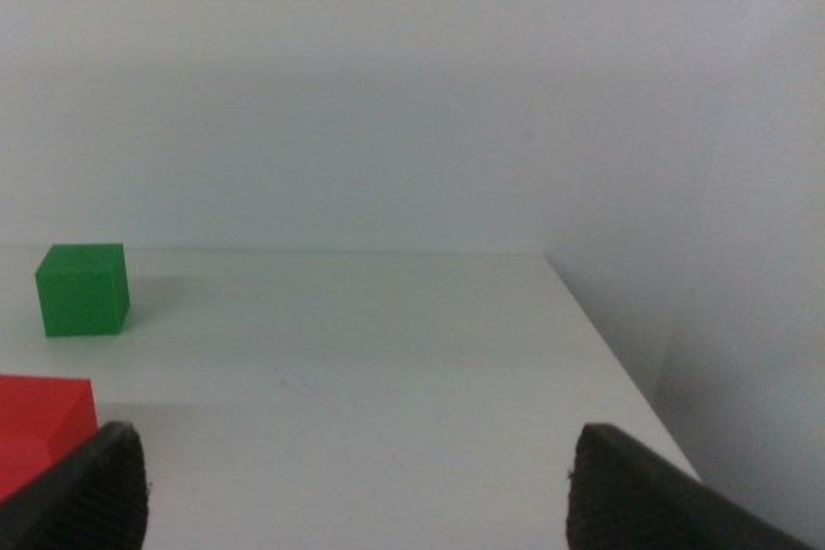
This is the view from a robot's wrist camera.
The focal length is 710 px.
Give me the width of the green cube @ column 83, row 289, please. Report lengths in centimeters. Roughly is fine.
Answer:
6 centimetres.
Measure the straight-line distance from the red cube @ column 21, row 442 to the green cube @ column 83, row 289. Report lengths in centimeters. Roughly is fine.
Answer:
18 centimetres.
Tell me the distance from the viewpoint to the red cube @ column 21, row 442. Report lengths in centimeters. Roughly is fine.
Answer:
33 centimetres.
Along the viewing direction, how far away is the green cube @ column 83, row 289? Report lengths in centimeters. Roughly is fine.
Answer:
50 centimetres.
